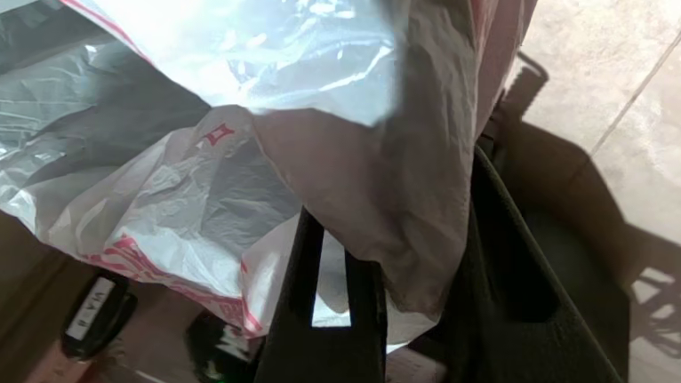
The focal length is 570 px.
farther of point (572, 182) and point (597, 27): point (572, 182)
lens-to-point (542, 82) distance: 45 cm
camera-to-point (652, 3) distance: 37 cm
